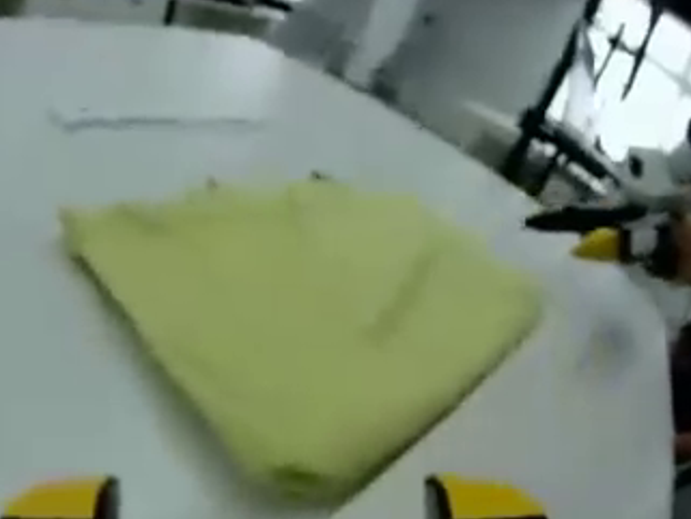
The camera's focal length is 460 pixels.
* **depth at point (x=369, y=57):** 411.4 centimetres.
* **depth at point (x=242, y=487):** 15.2 centimetres.
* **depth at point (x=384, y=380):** 23.3 centimetres.
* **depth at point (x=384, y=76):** 419.4 centimetres.
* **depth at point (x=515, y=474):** 21.7 centimetres.
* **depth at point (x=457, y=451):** 21.6 centimetres.
